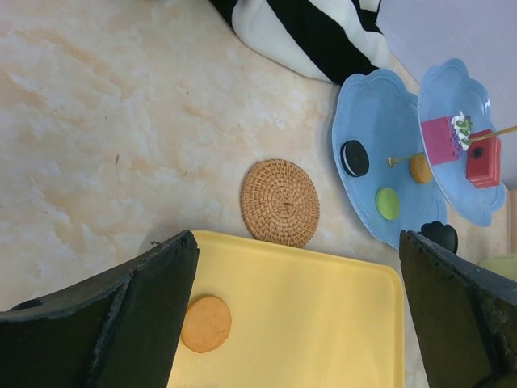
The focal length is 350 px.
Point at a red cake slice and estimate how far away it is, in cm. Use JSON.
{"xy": [483, 158], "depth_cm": 42.0}
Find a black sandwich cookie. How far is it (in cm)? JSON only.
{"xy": [355, 158], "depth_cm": 43.5}
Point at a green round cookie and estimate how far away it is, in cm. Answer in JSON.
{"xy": [388, 204], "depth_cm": 46.9}
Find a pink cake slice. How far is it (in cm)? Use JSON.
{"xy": [439, 140], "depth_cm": 35.2}
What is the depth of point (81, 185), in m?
0.254
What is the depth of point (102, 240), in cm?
25.7
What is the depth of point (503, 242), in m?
0.711
